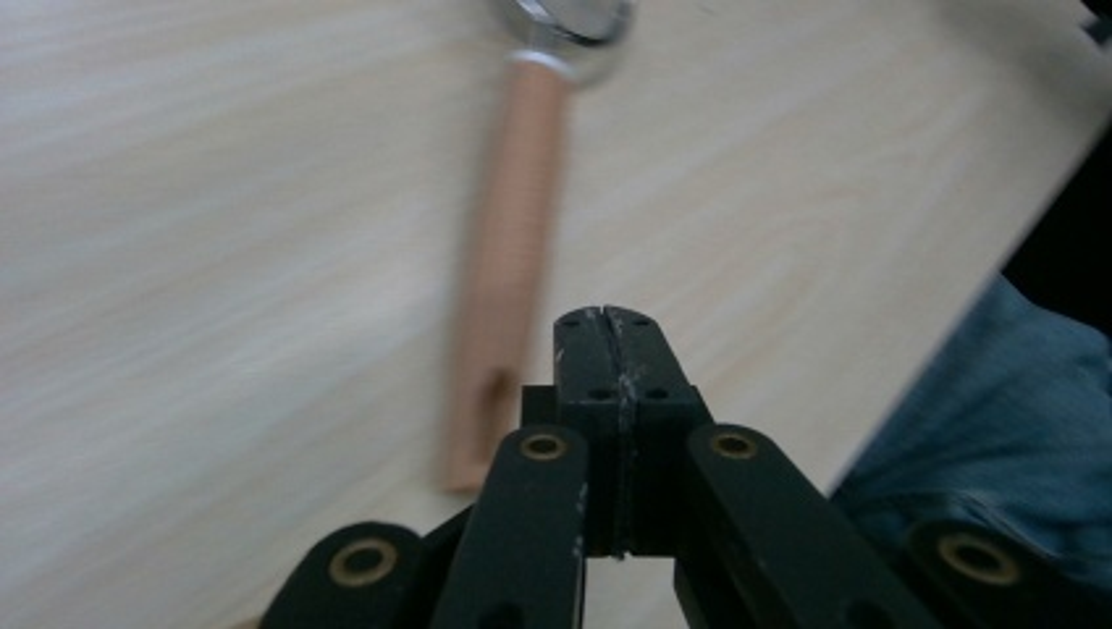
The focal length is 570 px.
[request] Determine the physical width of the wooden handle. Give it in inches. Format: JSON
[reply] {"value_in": 0.8}
